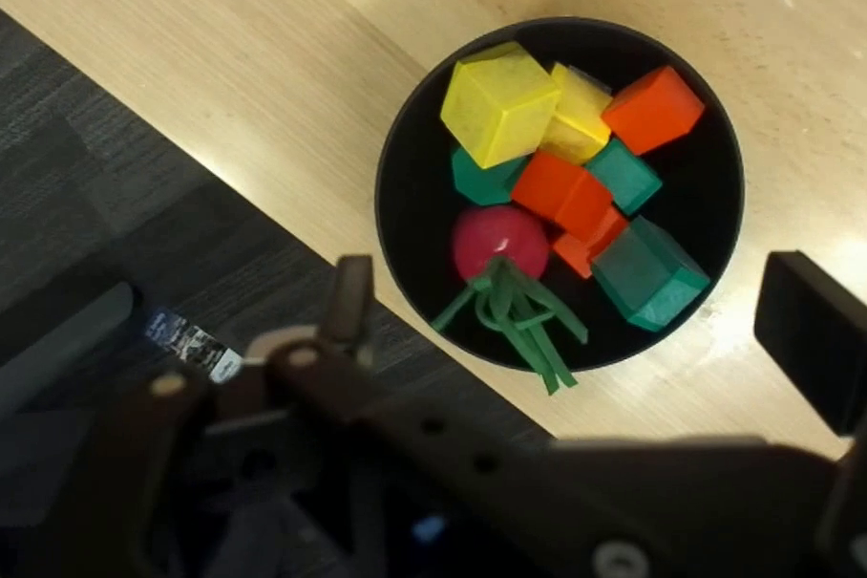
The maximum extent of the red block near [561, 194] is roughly 5 centimeters.
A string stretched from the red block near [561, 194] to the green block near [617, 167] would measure 3 centimeters.
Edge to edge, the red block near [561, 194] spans 3 centimeters.
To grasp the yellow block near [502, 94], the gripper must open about 5 centimeters.
